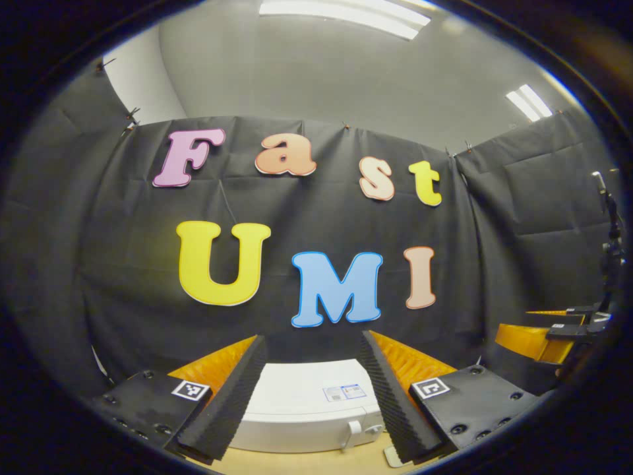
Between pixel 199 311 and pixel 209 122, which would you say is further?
pixel 209 122

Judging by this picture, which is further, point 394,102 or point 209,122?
point 394,102

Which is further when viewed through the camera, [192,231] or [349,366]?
[192,231]

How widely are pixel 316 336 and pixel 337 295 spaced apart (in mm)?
190

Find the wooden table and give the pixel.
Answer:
[299, 461]

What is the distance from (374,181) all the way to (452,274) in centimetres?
63.6

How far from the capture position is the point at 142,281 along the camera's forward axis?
0.540m

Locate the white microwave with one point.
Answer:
[306, 409]

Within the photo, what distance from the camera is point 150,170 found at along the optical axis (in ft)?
2.159

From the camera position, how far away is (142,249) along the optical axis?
1.876ft

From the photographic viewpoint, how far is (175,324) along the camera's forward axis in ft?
1.797

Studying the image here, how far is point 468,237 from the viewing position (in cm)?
88.9

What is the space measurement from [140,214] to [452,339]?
4.982ft

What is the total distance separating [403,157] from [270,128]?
2.405 feet

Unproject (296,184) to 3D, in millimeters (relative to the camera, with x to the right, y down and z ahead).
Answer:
(-81, -244, 825)

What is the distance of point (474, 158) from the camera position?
962mm

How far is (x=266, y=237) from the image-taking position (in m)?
0.736

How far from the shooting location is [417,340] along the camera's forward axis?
2.443 ft

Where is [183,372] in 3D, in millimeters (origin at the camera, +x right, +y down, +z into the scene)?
(-70, 81, 72)
